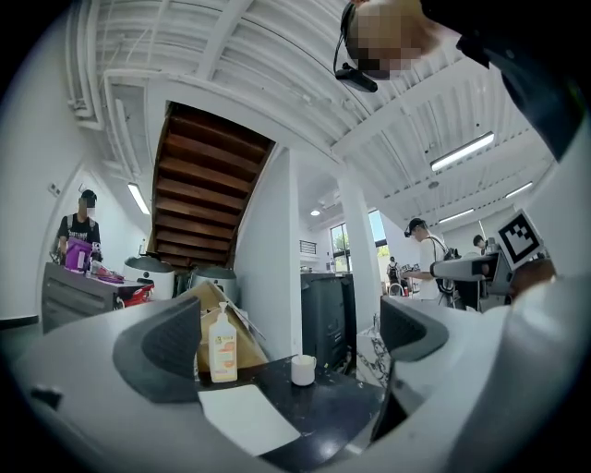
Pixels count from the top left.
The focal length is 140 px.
Operator: What distance separates pixel (366, 240) from the camera in cm?
Robot: 141
Operator: How far do you reckon pixel (170, 219) is from pixel (366, 240) in cm?
Robot: 254
Operator: Camera-to-pixel (210, 248) range in cm?
Robot: 206
